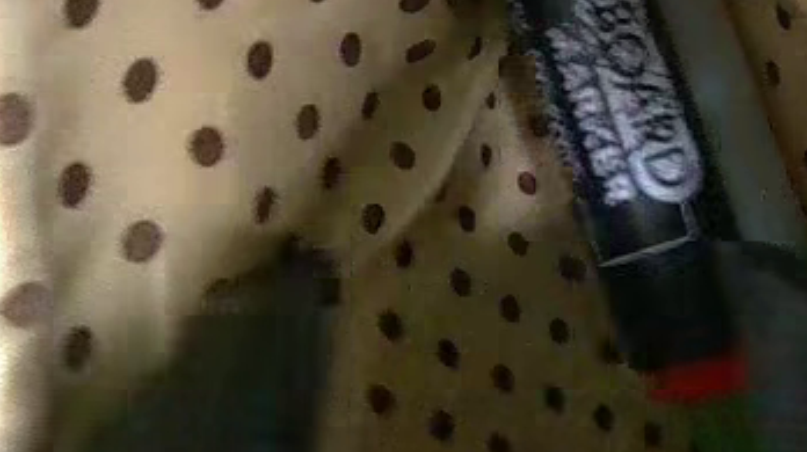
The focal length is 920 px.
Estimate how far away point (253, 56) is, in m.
0.09
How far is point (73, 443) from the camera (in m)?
0.07
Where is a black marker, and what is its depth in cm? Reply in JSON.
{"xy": [624, 124], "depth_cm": 11.2}
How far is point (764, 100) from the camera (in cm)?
12.6
